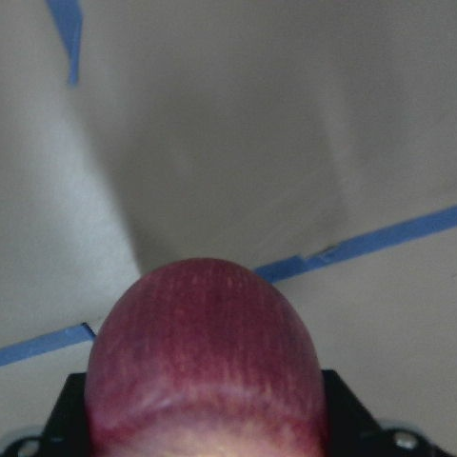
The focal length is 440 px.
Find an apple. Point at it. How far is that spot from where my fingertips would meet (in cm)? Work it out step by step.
Where the fingertips would meet: at (200, 387), depth ≈ 16.0 cm
Apple: at (205, 368), depth ≈ 12.1 cm
Ahead = object depth − fingertip depth = 12.1 − 16.0 = -3.9 cm
Right of the fingertips ≈ -0.2 cm
Down from the fingertips ≈ -1.9 cm
Straight-line distance = √(ahead² + right² + down²) = √((-3.9)² + (-0.2)² + (-1.9)²) = 4.3 cm
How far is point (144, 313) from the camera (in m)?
0.139
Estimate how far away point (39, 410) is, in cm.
22.8
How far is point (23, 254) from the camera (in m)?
0.186
